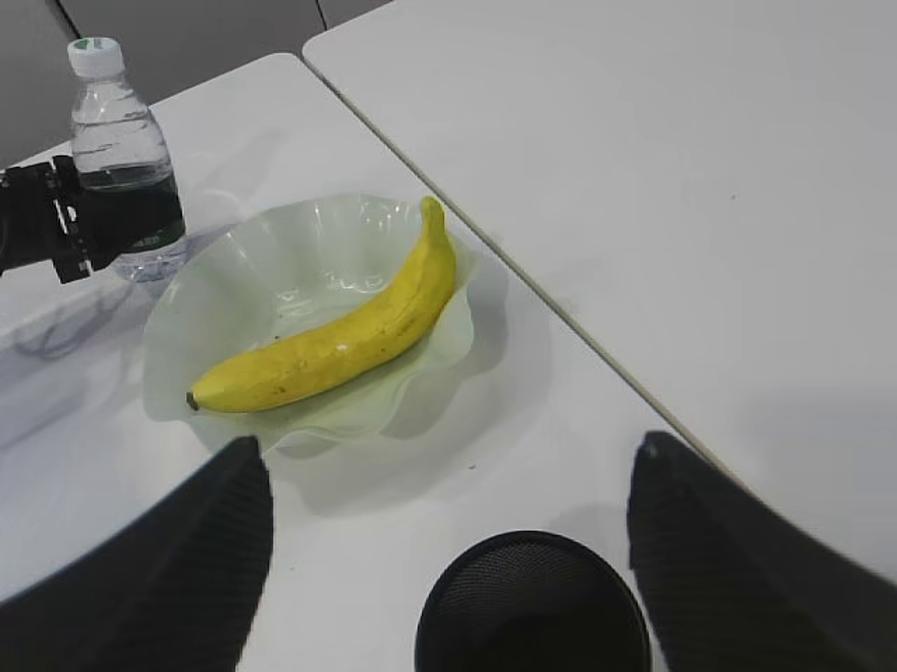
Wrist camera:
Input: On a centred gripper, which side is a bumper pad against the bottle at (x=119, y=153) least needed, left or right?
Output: right
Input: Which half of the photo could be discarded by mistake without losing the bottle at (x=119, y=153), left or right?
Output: right
